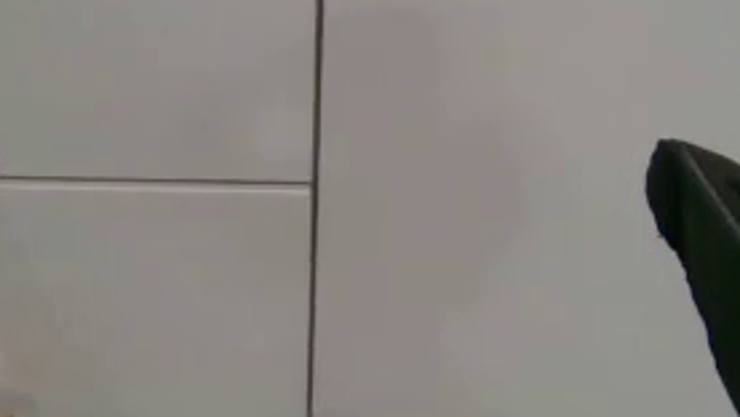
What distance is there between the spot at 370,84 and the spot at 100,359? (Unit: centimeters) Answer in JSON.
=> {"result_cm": 19}
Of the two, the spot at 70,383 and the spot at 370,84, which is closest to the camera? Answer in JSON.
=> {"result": "spot at 370,84"}
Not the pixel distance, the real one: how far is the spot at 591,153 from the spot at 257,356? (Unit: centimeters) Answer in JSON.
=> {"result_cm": 18}
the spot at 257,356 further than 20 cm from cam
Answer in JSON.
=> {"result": true}
